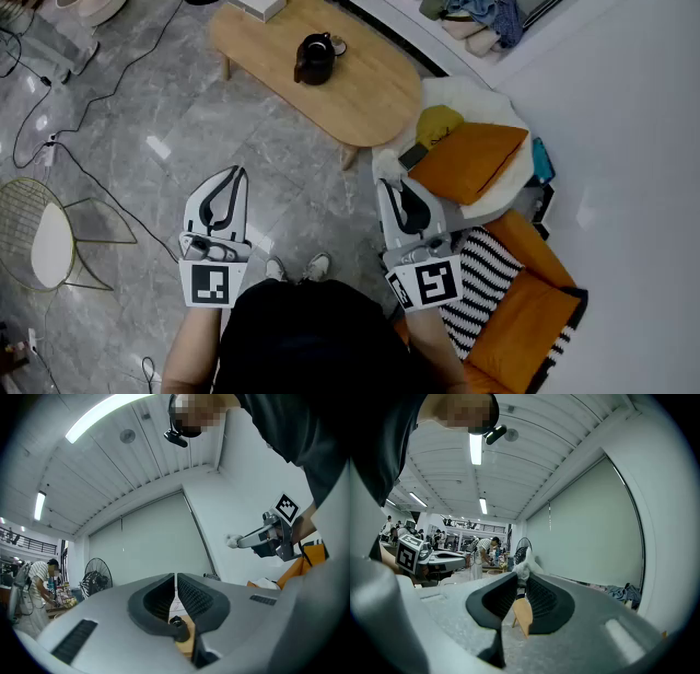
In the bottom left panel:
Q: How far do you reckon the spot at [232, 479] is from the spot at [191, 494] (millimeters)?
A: about 1008 mm
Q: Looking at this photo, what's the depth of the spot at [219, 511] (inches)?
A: about 52.6 in
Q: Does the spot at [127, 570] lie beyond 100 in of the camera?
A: no
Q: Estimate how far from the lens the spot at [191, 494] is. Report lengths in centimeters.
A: about 152.1 cm
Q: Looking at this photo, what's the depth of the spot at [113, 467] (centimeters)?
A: about 111.3 cm
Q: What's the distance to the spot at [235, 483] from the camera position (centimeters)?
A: about 136.5 cm
